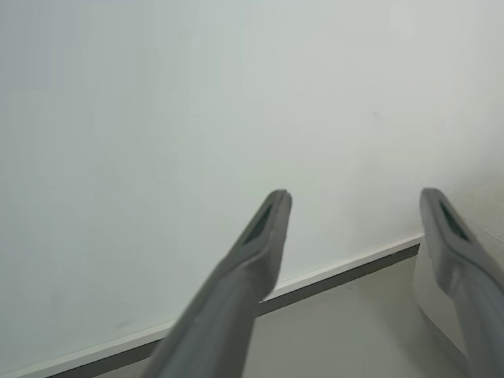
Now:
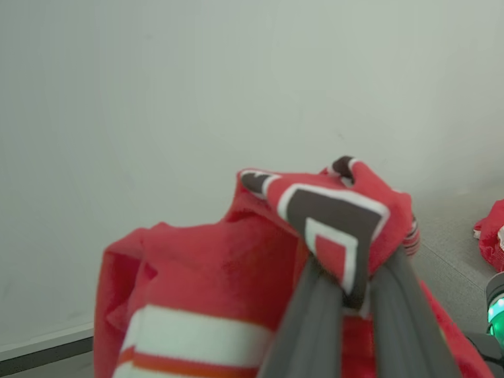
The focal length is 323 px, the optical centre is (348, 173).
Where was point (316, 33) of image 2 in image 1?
[350, 7]
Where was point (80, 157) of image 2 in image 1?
[113, 161]
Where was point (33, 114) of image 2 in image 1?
[61, 119]
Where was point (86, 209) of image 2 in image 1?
[124, 215]
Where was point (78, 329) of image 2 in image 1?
[128, 338]
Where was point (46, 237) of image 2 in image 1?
[87, 247]
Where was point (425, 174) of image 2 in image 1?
[472, 156]
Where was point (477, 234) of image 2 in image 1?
out of view
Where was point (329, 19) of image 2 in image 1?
out of view
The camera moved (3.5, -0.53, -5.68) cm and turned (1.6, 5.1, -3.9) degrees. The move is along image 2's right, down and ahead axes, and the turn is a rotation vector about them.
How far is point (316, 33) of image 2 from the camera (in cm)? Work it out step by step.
Match in image 1: (350, 7)
Lens distortion: small
Corrected for the turn = (350, 7) rotated by (-1.6, -5.1, 3.9) degrees = (332, 17)
Disparity in x = 332 - 316 = 16 px
Pixels from centre = 332 - 348 = -16 px
Depth = (focal length · move right - pixels from centre · move ahead) / disparity = (323 · 3.5 - (-16) · (-5.68)) / 16 = (1130.5 - 90.88) / 16 = 1039.62 / 16 = 65.0 cm
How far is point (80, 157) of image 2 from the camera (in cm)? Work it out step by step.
Match in image 1: (113, 161)
Lens distortion: too large to triangulate
Depth ≈ 50.7 cm
